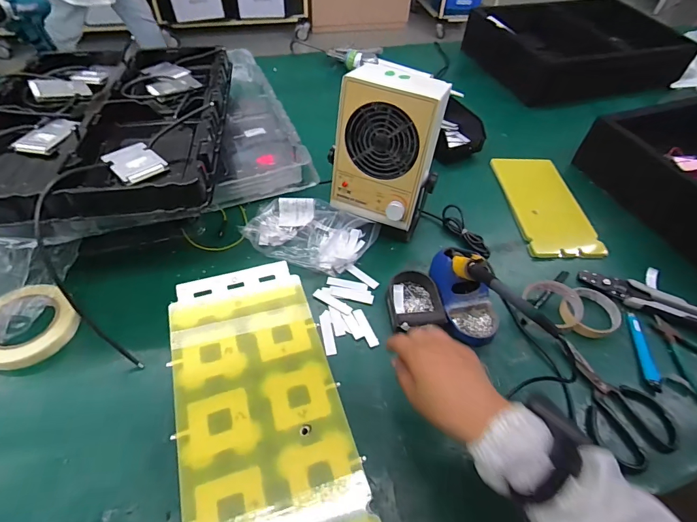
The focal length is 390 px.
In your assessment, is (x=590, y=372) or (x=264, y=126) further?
(x=264, y=126)

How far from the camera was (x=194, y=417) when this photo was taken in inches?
13.50

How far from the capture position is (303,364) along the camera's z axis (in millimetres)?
379

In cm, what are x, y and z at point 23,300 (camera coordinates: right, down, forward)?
(-43.4, 5.3, 54.6)

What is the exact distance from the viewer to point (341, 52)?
1.022 meters

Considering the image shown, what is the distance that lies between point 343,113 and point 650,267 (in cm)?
56.7

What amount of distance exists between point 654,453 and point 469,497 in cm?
23.2

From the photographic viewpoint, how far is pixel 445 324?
54.6 centimetres

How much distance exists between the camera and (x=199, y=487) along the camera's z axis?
30.7 cm

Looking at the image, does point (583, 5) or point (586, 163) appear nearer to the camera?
point (586, 163)

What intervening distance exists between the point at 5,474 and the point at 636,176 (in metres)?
1.001

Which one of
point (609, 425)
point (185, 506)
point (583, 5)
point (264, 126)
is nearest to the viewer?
point (185, 506)

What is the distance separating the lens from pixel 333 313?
1.908 ft

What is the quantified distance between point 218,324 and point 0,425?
29.8 cm

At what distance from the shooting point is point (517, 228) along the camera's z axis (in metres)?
0.701

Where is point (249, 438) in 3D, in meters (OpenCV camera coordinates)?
(-0.082, 0.149, 0.334)

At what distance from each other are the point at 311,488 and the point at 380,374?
0.706 ft

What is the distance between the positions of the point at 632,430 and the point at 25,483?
0.700 metres

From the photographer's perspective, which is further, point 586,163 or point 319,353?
point 586,163

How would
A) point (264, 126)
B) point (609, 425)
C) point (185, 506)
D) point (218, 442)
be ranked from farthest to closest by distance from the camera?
point (264, 126), point (609, 425), point (218, 442), point (185, 506)

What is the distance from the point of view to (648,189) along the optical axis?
0.681 metres

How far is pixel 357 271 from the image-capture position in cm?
63.0

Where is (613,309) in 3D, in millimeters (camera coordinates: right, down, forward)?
(402, 74, 578)
